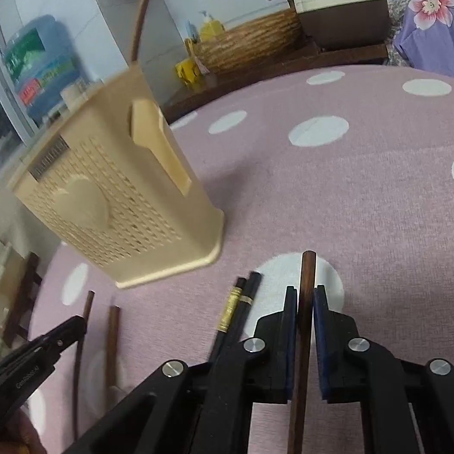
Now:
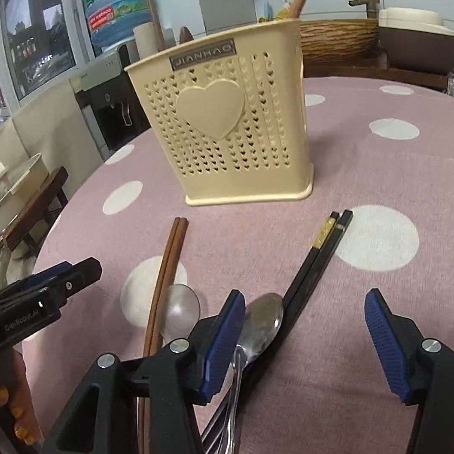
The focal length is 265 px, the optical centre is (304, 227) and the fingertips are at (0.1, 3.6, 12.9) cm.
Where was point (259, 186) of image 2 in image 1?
[165, 261]
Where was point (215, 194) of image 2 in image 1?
[135, 276]
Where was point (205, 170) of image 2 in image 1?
[114, 258]
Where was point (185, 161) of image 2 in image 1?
[94, 253]
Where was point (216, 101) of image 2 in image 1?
[81, 198]
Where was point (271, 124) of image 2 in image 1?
[138, 203]
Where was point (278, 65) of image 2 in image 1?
[108, 144]
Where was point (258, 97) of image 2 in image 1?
[110, 183]
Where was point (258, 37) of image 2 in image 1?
[79, 123]
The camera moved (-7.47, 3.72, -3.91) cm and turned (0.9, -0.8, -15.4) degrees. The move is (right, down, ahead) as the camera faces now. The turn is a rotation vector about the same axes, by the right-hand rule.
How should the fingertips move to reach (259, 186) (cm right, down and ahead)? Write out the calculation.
Match in image 1: (165, 261)
Lens distortion: too large to triangulate
Depth ≈ 23.7 cm
Right of the camera = (x − centre x) × depth ÷ focal length = (259 − 304) × 23.7 ÷ 265 = -4.0 cm
Down from the camera = (y − centre y) × depth ÷ focal length = (186 − 227) × 23.7 ÷ 265 = -3.7 cm
Offset = (right, down, depth) − fingertips = (-4.0, -3.7, 23.7) − (0.1, 3.6, 12.9) = (-4.1, -7.3, 10.8) cm
Is that point where the fingertips would close? no
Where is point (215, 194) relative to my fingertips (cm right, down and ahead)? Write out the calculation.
Match in image 1: (135, 276)
Lens distortion: too large to triangulate
Depth ≈ 24.7 cm
Right of the camera ≈ -8.7 cm
Down from the camera ≈ -3.2 cm
Offset = (right, down, depth) − fingertips = (-8.7, -3.2, 24.7) − (0.1, 3.6, 12.9) = (-8.8, -6.8, 11.8) cm
Is that point where the fingertips would close? no
